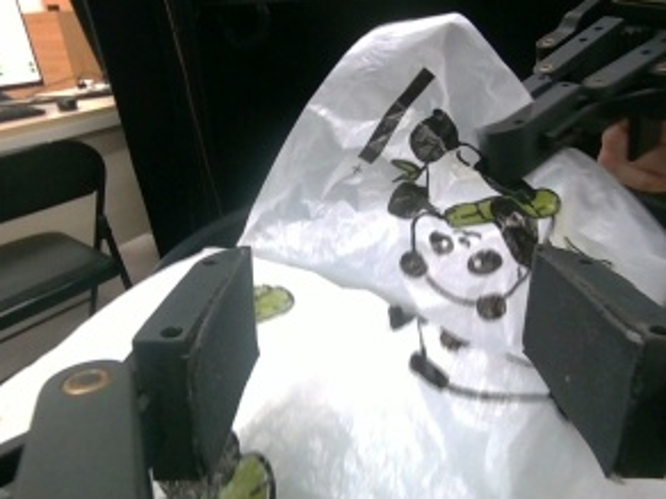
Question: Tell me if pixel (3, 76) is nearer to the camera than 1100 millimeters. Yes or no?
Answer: no

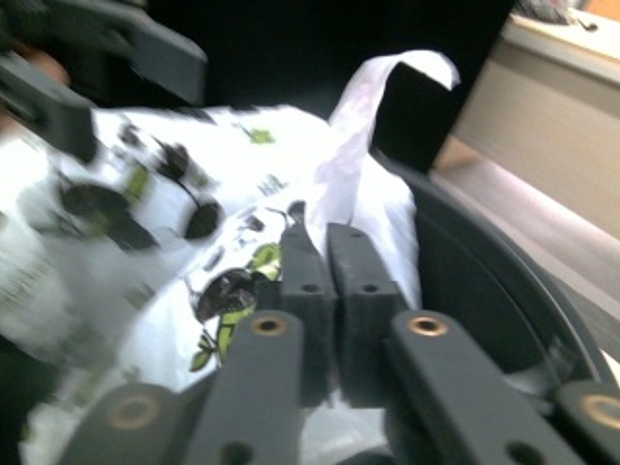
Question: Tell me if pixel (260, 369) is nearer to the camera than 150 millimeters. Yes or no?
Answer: yes

